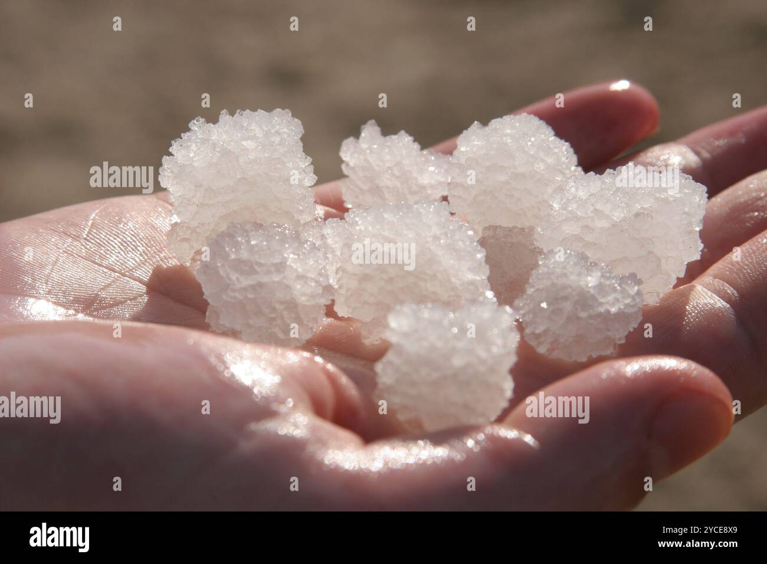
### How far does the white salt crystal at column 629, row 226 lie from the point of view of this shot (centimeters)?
24.3

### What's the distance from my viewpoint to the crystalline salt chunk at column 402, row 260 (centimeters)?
23.3

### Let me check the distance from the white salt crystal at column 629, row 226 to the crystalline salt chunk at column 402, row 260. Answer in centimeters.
4.7

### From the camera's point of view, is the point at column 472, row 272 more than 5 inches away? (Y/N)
Y

